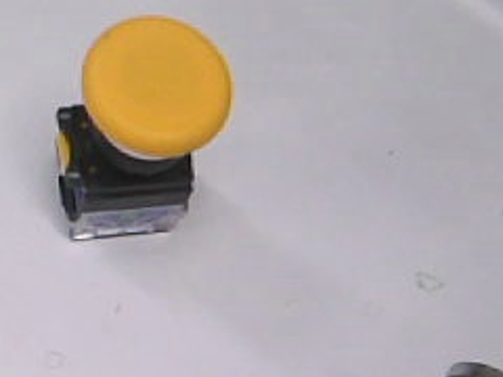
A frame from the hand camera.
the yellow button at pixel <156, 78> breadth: 1.5 inches
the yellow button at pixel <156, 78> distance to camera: 10.0 inches
